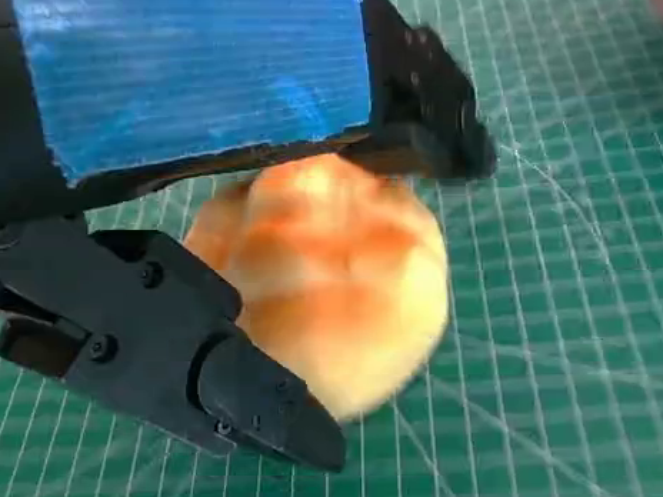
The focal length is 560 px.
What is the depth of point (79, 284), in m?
0.074
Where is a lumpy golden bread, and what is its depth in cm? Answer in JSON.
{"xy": [332, 252], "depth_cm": 13.5}
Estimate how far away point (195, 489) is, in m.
0.154
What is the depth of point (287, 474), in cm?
15.2
